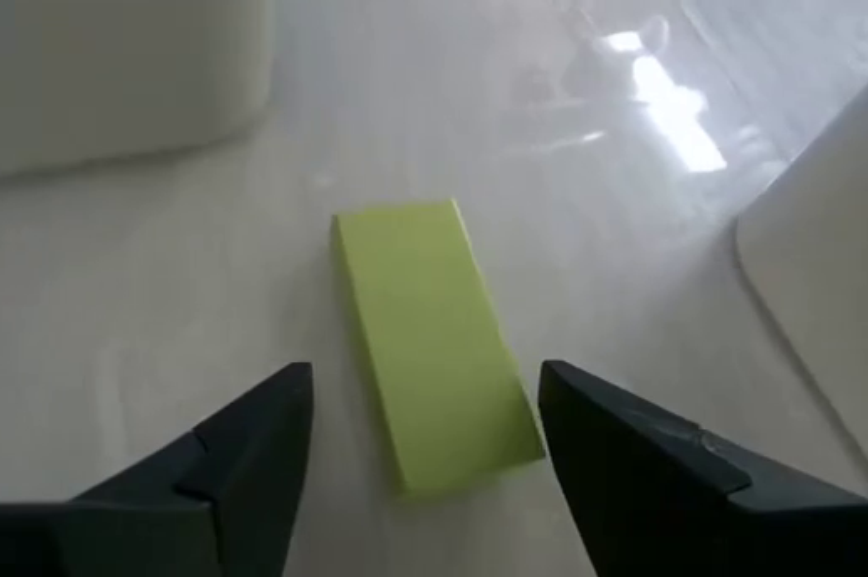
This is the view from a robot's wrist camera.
Prompt: From end to end, how long is the yellow-green block @ 432,343?
Response: 61 mm.

Prompt: Give me the range from the camera to the yellow-green block @ 432,343.
Response: 110 mm.

Prompt: Quick check: the yellow-green block @ 432,343 wider than 40 mm?
Response: No.

